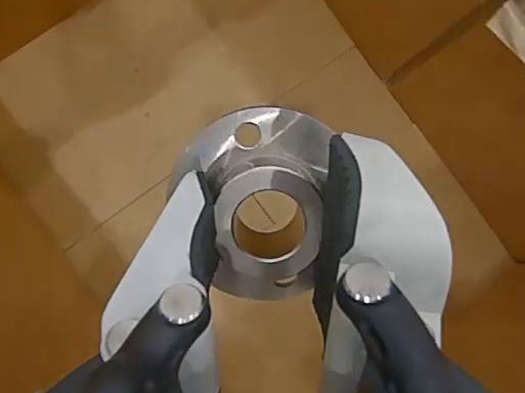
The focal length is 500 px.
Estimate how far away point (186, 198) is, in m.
0.111
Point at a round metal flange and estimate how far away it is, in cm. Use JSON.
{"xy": [259, 149], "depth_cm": 12.3}
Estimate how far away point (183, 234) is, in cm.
10.2
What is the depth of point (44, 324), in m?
0.212
